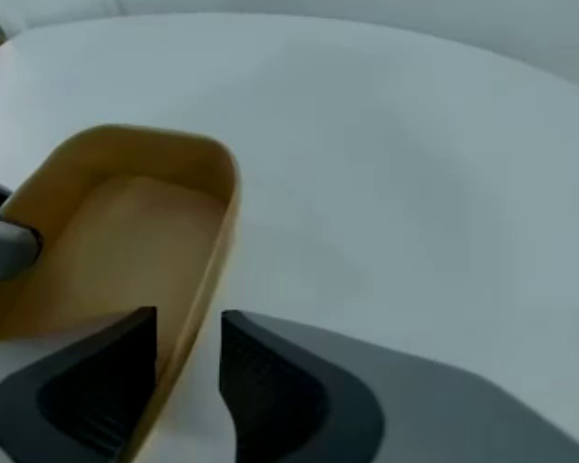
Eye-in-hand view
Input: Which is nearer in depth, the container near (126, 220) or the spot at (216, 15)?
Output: The container near (126, 220)
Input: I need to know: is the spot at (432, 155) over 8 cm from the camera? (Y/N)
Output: Y
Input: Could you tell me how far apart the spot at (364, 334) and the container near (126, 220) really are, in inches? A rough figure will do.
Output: 5 in
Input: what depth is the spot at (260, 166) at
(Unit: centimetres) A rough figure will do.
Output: 19 cm
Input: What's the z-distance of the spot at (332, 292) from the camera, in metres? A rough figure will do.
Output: 0.15 m
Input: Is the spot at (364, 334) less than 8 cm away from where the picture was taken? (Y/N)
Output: N
